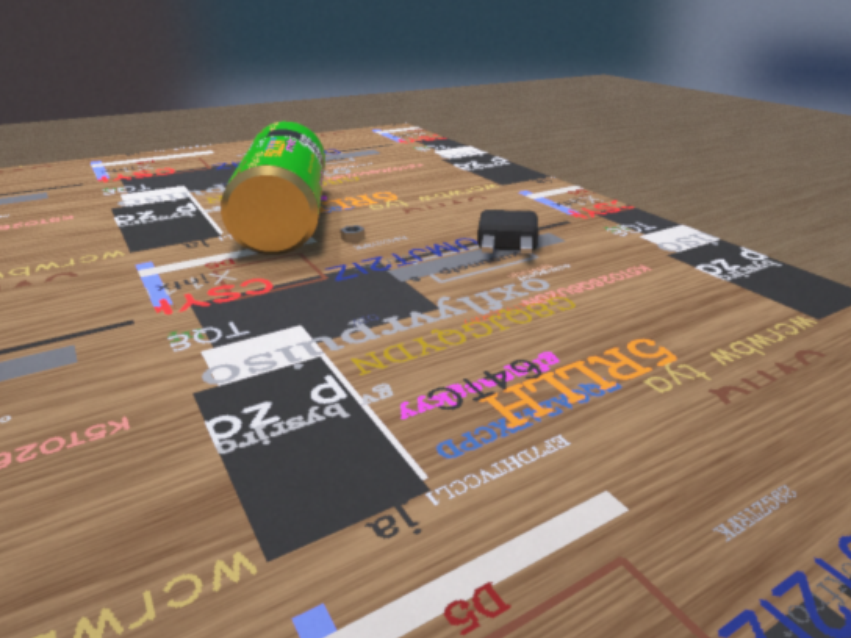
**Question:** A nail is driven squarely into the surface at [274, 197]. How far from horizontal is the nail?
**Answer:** 0°

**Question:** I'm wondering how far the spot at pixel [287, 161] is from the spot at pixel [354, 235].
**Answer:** 6 centimeters

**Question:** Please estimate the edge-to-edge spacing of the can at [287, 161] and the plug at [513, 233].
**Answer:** 9 centimeters

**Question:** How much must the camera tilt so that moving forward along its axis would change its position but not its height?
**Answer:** 28°

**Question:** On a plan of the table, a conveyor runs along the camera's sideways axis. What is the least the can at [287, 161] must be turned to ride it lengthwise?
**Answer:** 84°

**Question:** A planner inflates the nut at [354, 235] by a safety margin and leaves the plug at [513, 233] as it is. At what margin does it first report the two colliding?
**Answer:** 7 centimeters

